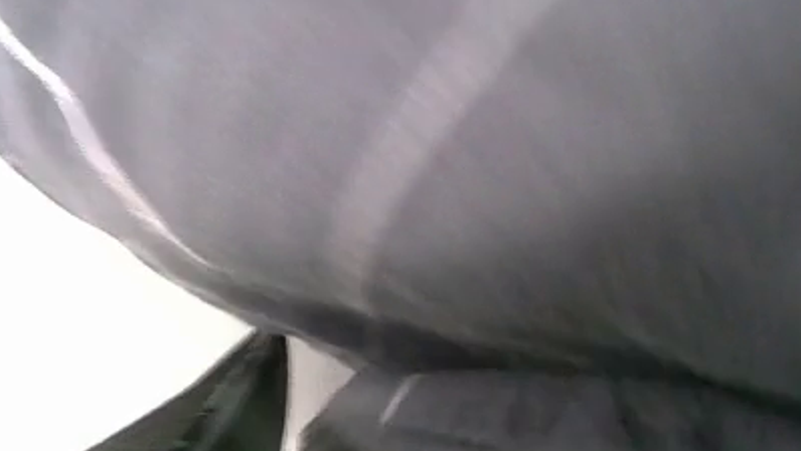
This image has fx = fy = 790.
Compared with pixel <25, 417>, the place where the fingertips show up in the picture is higher.
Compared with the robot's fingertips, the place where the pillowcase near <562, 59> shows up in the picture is higher.
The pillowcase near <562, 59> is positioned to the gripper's right.
